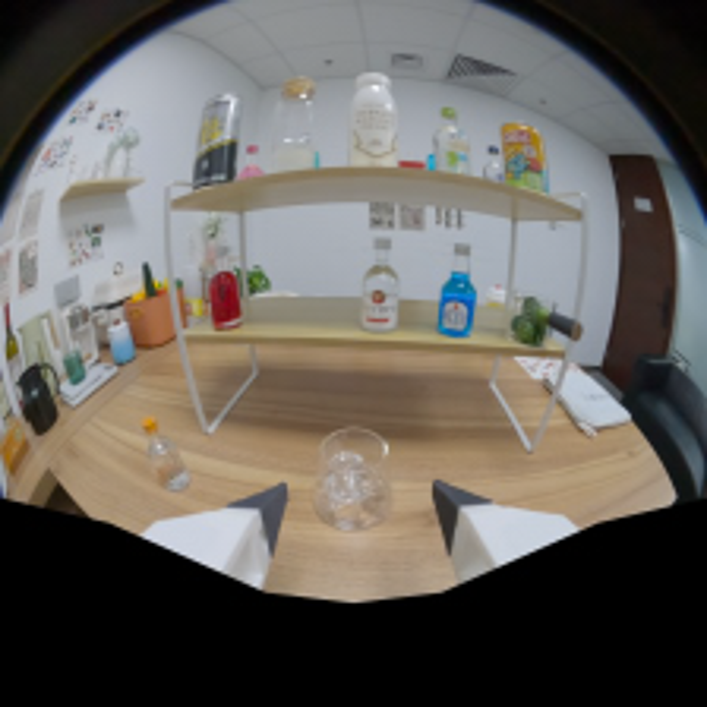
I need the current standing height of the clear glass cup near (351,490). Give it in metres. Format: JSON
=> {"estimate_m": 0.071}
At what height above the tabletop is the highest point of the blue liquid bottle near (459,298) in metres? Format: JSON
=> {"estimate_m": 0.248}
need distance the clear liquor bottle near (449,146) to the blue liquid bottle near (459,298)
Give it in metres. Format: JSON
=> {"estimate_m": 0.163}
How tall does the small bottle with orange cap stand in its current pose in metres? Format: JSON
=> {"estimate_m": 0.095}
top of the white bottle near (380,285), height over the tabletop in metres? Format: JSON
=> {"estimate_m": 0.246}
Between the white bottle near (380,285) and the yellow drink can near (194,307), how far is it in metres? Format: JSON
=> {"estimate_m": 0.704}
